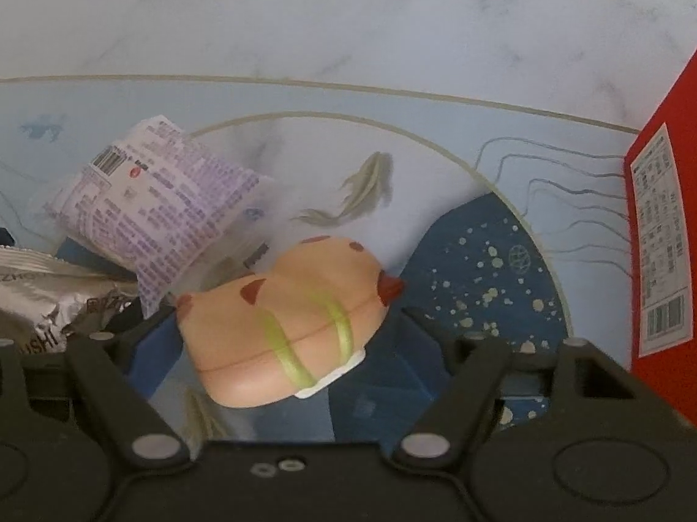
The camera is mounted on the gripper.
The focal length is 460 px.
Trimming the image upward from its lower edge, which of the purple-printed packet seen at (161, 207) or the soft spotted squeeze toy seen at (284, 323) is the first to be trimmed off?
the soft spotted squeeze toy
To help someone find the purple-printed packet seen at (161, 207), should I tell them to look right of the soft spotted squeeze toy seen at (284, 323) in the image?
no
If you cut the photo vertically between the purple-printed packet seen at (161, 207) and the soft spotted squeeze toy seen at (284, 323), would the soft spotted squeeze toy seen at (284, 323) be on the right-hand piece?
yes
